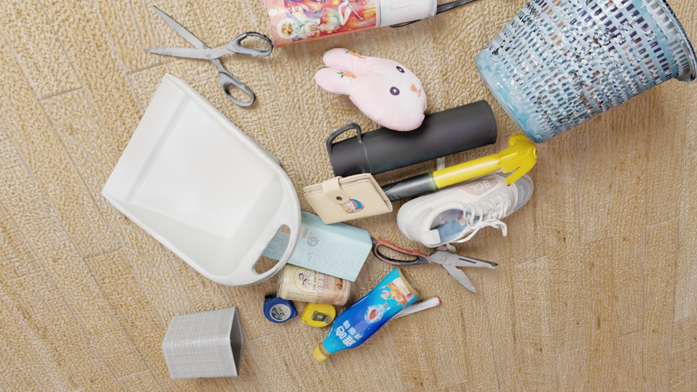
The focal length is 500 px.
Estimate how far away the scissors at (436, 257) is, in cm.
84.0
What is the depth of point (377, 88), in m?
0.65
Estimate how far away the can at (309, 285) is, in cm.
83.5
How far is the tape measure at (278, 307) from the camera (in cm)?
86.7
